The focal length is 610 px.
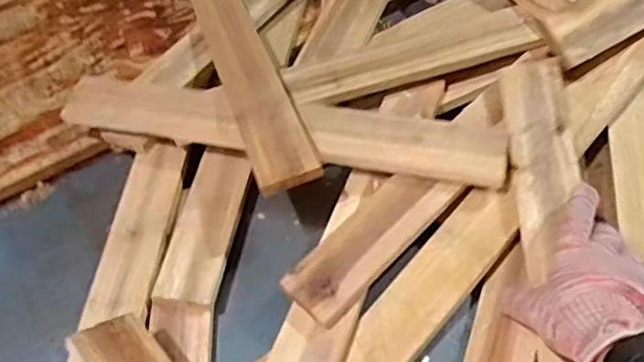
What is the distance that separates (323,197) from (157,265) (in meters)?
0.189

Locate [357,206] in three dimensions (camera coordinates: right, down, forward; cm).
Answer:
(3.5, 2.5, 60.6)

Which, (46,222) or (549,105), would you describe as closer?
(549,105)

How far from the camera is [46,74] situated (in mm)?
808

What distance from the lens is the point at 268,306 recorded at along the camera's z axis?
60.8 cm

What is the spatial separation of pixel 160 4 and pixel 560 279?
0.670 metres

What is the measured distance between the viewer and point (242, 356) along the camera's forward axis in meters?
0.578

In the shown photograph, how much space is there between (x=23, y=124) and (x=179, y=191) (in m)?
0.250

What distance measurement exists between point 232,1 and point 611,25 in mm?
438

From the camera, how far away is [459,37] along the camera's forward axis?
68.6 centimetres

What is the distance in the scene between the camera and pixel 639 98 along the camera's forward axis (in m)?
0.639

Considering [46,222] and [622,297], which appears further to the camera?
[46,222]

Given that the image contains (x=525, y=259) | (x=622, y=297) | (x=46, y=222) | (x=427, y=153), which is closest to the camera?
(x=622, y=297)

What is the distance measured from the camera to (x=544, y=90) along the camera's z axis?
613 mm

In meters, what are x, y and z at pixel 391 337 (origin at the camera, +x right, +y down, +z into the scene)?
(0.062, 0.140, 0.545)

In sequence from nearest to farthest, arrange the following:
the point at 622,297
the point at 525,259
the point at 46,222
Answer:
the point at 622,297 < the point at 525,259 < the point at 46,222

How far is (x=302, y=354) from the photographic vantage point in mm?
537

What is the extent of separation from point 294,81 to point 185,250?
0.731 ft

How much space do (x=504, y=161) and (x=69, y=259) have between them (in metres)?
0.464

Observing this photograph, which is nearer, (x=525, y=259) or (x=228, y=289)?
(x=525, y=259)

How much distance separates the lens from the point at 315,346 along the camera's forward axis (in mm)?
539

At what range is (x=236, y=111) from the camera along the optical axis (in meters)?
0.628

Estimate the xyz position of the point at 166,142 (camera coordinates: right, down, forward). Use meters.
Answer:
(-0.174, -0.043, 0.684)
